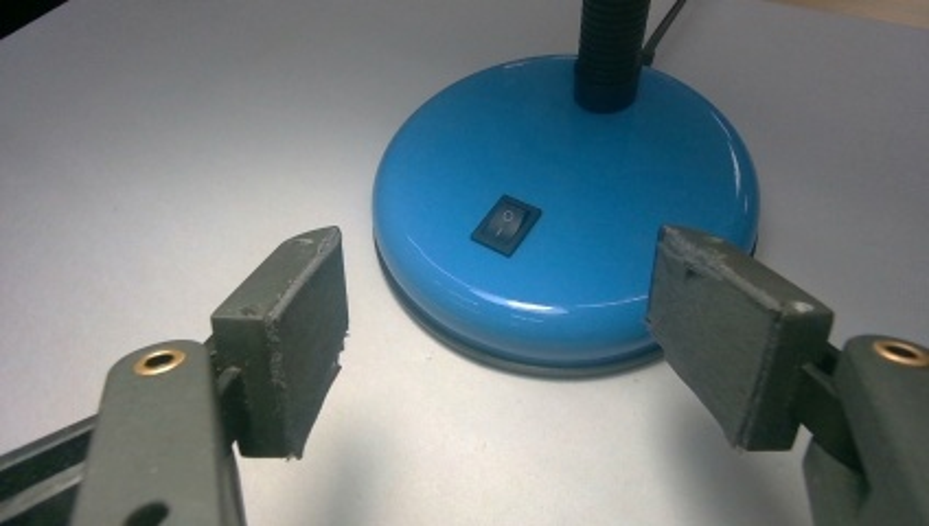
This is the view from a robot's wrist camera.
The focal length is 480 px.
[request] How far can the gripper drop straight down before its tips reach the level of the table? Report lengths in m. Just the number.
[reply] 0.050
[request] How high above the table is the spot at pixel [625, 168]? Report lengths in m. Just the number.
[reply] 0.024
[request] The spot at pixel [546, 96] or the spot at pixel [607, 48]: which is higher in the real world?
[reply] spot at pixel [607, 48]
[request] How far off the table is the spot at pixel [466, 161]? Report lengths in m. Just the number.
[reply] 0.025
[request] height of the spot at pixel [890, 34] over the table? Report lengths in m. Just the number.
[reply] 0.000
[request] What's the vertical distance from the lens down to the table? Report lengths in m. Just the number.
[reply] 0.149
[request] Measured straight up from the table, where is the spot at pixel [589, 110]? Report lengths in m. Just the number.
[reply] 0.026
